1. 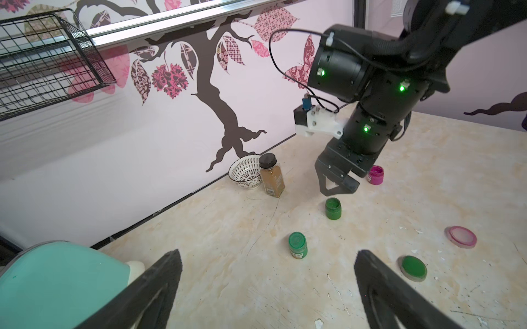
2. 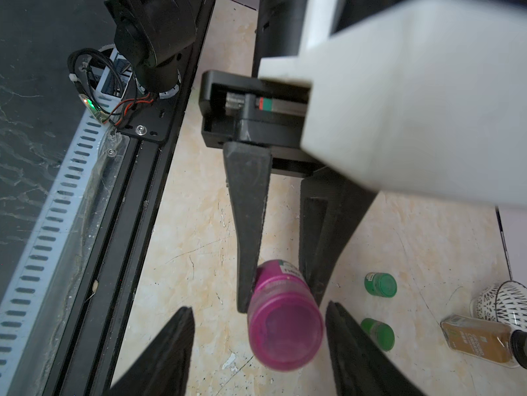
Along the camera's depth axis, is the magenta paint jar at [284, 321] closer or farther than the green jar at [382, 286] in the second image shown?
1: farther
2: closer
2: closer

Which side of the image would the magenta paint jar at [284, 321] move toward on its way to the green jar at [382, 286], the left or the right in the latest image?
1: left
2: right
2: right

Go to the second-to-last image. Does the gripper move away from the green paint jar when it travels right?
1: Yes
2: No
2: No

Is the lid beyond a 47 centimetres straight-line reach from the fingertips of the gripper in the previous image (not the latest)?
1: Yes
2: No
2: No

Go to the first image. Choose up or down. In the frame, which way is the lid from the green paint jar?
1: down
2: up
2: up

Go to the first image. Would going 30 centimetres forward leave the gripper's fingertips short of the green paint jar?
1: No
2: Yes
1: No

